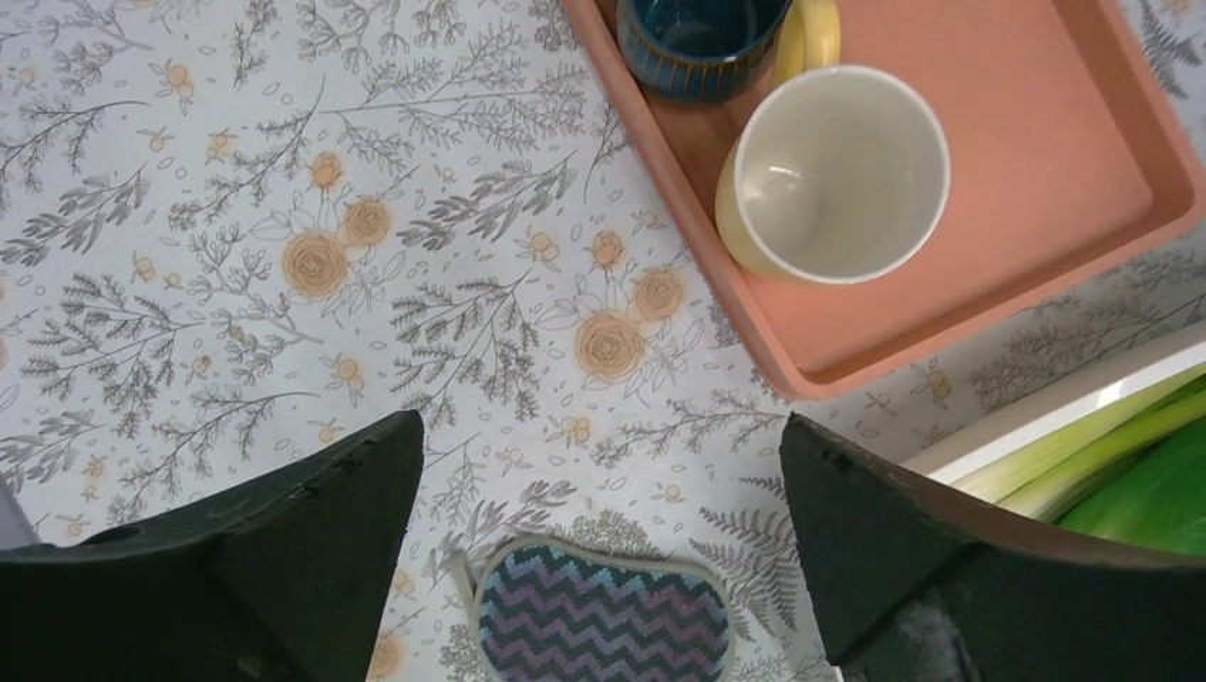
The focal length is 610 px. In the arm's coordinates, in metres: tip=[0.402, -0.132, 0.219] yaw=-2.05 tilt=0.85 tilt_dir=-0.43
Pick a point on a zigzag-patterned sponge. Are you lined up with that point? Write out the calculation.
Zigzag-patterned sponge: at (596, 618)
Where the gripper would land if lowered straight down: (621, 371)
Error right in the image ≈ -0.012 m
Error up in the image ≈ -0.139 m
Image right, in the arm's axes = (cos(yaw), sin(yaw)) = (cos(-2.05), sin(-2.05)) = (-0.461, -0.887)
Image up, in the arm's axes = (-sin(yaw), cos(yaw)) = (0.887, -0.461)
Move = error right × image right + error up × image up = -0.012 × (-0.461, -0.887) + (-0.139) × (0.887, -0.461) = (-0.118, 0.075) m
Goal = tip + move = (0.402, -0.132) + (-0.118, 0.075) = (0.284, -0.057) m
Length of the move = √((-0.118)² + 0.075²) = 0.140 m
Lined up (within 0.02 m)? 0.140 ≥ 0.02, so no
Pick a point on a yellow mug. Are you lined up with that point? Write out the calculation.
Yellow mug: at (839, 171)
Where the gripper would land if lowered straight down: (621, 371)
Error right in the image ≈ 0.106 m
Error up in the image ≈ 0.101 m
Image right, in the arm's axes = (cos(yaw), sin(yaw)) = (cos(-2.05), sin(-2.05)) = (-0.461, -0.887)
Image up, in the arm's axes = (-sin(yaw), cos(yaw)) = (0.887, -0.461)
Move = error right × image right + error up × image up = 0.106 × (-0.461, -0.887) + 0.101 × (0.887, -0.461) = (0.041, -0.141) m
Goal = tip + move = (0.402, -0.132) + (0.041, -0.141) = (0.443, -0.273) m
Length of the move = √(0.041² + (-0.141)²) = 0.147 m
Lined up (within 0.02 m)? 0.147 ≥ 0.02, so no
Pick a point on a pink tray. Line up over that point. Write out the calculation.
Pink tray: at (1053, 141)
Where the gripper would land if lowered straight down: (621, 371)
Error right in the image ≈ 0.229 m
Error up in the image ≈ 0.126 m
Image right, in the arm's axes = (cos(yaw), sin(yaw)) = (cos(-2.05), sin(-2.05)) = (-0.461, -0.887)
Image up, in the arm's axes = (-sin(yaw), cos(yaw)) = (0.887, -0.461)
Move = error right × image right + error up × image up = 0.229 × (-0.461, -0.887) + 0.126 × (0.887, -0.461) = (0.006, -0.261) m
Goal = tip + move = (0.402, -0.132) + (0.006, -0.261) = (0.408, -0.393) m
Length of the move = √(0.006² + (-0.261)²) = 0.261 m
Lined up before the move (within 0.02 m)? 0.261 ≥ 0.02, so no
